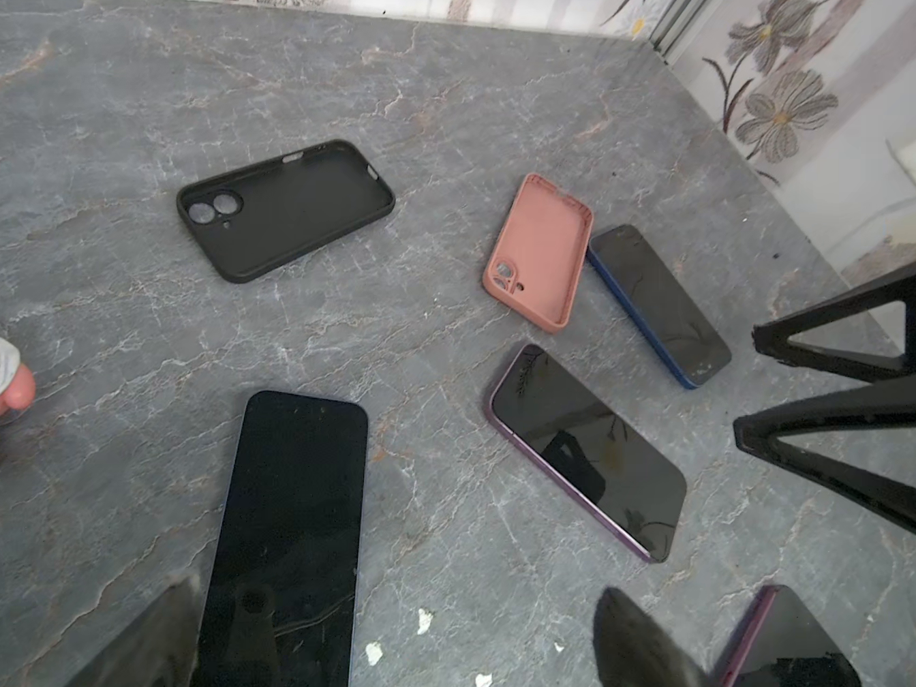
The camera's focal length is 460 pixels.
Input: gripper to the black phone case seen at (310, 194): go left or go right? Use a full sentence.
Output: To bring the tool in line with the black phone case seen at (310, 194), nudge it left.
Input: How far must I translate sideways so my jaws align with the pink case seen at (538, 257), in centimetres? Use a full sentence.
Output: Taken left-right from the claw, the pink case seen at (538, 257) is located 12.5 centimetres right.
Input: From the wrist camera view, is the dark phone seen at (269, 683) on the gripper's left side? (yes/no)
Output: yes
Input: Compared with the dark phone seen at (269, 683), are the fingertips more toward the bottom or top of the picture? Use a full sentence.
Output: The fingertips are closer to the top edge than the dark phone seen at (269, 683).
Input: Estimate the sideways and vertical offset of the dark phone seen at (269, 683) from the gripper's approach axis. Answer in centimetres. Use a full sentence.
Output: Aligning the claw with the dark phone seen at (269, 683) in the tool frame takes 5.5 centimetres left and 13.0 centimetres down.
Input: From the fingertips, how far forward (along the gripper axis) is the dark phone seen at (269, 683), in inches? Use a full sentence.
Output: The approach-axis offset between the TCP and the dark phone seen at (269, 683) is 2.3 inches.
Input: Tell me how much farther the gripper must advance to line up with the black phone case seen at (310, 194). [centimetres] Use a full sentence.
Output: The approach-axis offset between the TCP and the black phone case seen at (310, 194) is 29.2 centimetres.
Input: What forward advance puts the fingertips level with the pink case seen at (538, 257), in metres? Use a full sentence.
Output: The fingertips would come level with the pink case seen at (538, 257) after a forward move of 0.315 metres.
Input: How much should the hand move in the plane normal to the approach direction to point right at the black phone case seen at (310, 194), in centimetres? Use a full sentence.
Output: Aligning the claw with the black phone case seen at (310, 194) in gripper coordinates takes 6.0 centimetres left and 2.8 centimetres up.
